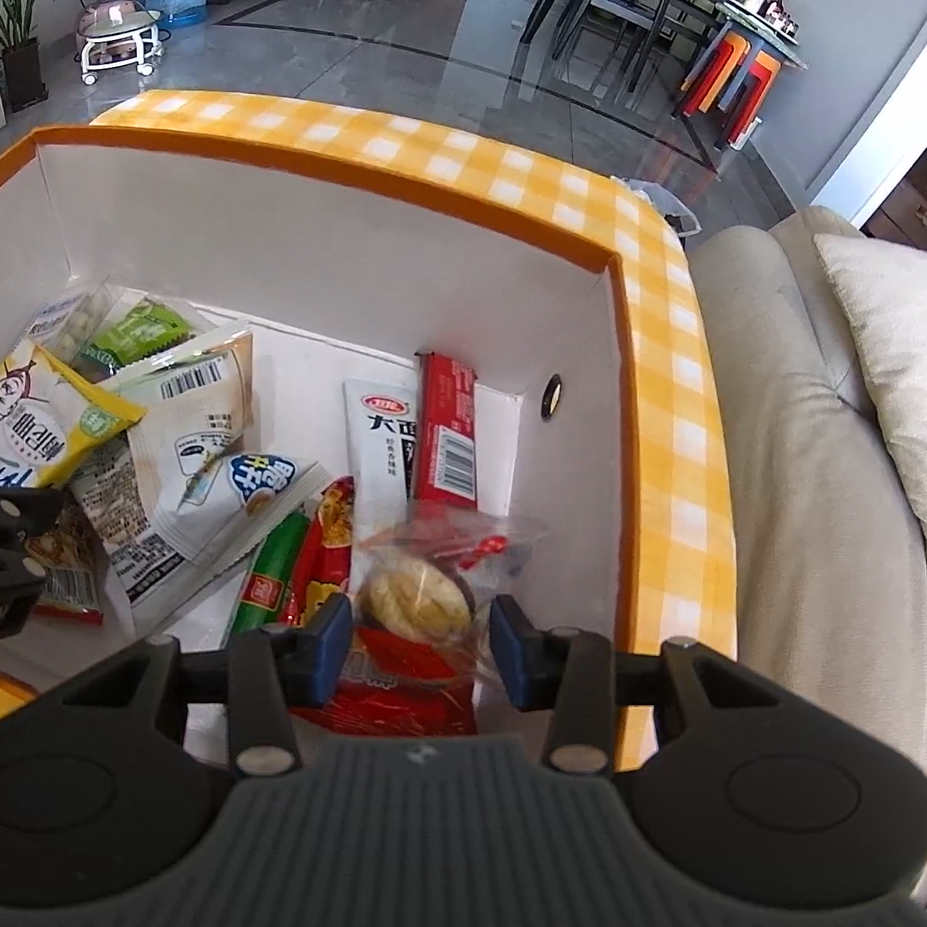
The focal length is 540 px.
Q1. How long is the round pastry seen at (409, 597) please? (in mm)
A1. Approx. 30 mm.

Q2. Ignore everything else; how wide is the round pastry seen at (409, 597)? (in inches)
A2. Approx. 0.8 in.

